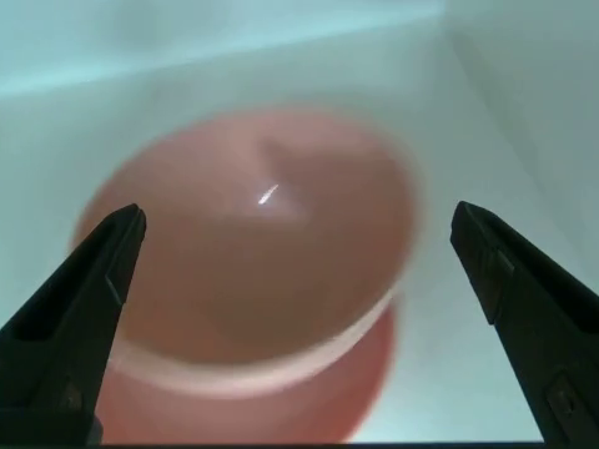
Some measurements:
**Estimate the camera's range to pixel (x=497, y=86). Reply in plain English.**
30.9 centimeters, roughly.

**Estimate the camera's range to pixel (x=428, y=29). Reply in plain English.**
35.4 centimeters, roughly.

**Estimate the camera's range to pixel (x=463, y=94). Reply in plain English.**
30.5 centimeters, roughly.

